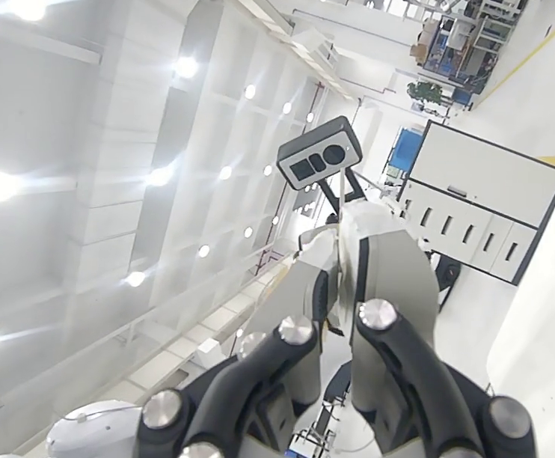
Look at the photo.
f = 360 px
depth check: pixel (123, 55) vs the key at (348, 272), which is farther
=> Pixel (123, 55)
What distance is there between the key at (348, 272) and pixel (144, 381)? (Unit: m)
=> 5.58 m
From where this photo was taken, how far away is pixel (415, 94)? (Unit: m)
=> 5.37 m
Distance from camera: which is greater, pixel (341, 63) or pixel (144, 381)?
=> Pixel (341, 63)
